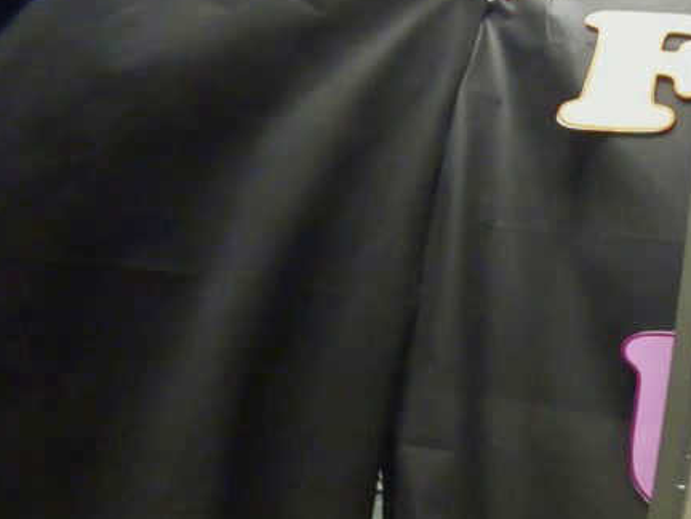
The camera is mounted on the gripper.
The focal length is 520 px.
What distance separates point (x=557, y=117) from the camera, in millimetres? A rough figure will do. 713 millimetres
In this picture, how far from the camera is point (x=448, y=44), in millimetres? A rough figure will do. 787 millimetres
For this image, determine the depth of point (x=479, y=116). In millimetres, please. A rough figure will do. 793 millimetres
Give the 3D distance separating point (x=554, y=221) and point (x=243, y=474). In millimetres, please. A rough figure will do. 545 millimetres
